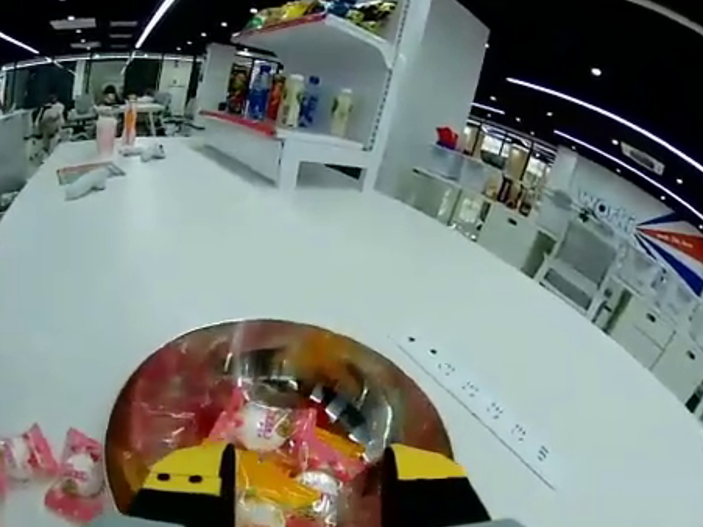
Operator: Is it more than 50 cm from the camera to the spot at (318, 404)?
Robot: no
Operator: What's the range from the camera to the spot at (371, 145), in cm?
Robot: About 107.1 cm.
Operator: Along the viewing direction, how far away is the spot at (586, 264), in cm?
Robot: That's 167.9 cm.
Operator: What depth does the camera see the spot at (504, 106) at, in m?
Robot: Roughly 5.328 m from the viewpoint.
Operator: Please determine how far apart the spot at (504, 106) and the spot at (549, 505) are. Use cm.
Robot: 665.8 cm
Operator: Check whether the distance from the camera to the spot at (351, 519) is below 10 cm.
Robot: no
